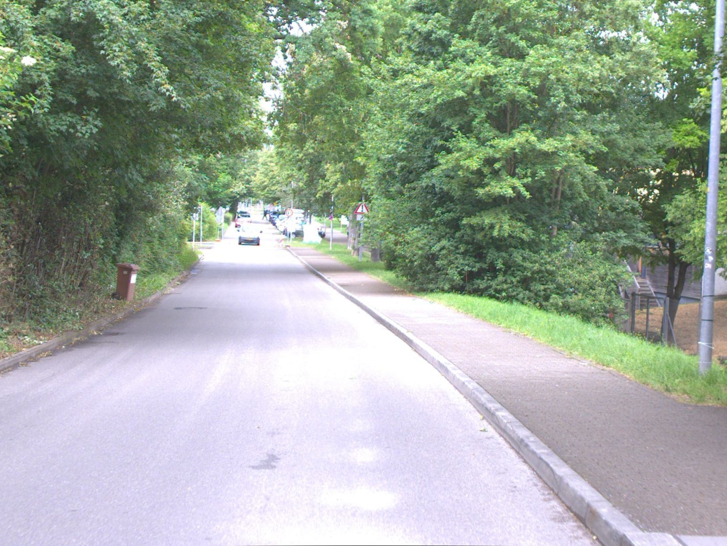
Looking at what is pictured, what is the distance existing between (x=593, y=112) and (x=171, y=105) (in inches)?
954

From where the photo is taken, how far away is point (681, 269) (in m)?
55.3

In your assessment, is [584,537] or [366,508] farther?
[366,508]

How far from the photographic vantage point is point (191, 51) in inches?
964

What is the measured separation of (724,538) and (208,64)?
60.0 ft

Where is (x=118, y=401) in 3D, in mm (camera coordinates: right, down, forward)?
(-2600, 1348, 16513)

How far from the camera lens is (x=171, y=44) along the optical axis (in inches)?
923

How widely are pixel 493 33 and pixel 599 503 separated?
1414 inches

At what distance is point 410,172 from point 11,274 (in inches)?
1084

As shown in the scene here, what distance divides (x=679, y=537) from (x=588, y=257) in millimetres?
37549

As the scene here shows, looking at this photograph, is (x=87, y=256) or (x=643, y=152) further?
(x=643, y=152)

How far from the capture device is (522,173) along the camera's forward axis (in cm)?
4505

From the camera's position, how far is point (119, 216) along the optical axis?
107 feet

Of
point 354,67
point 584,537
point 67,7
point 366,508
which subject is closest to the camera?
point 584,537

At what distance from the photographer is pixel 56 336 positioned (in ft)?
82.7

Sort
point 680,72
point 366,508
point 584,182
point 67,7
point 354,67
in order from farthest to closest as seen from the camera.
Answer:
point 354,67, point 680,72, point 584,182, point 67,7, point 366,508

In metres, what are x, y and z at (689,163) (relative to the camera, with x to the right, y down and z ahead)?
(11.81, -3.93, 56.33)

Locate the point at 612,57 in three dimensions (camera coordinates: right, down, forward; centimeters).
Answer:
(747, -641, 4660)

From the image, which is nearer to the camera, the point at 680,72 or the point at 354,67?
the point at 680,72

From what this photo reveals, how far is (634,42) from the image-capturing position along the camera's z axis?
44973 millimetres

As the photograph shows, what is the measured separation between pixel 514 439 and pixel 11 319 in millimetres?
12238

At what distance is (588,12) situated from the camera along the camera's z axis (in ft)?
148

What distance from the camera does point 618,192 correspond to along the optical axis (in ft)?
148
